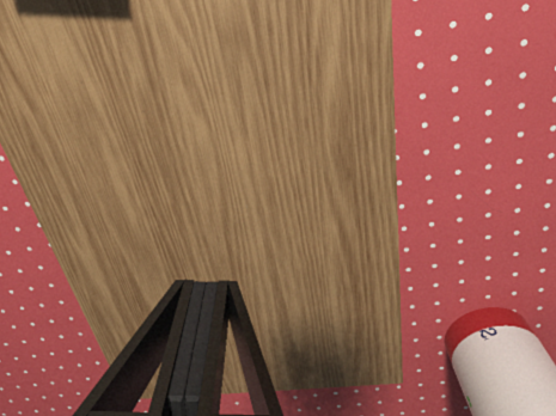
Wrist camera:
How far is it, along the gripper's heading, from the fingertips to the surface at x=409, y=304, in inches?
6 in

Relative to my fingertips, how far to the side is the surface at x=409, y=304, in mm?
Right: 100 mm

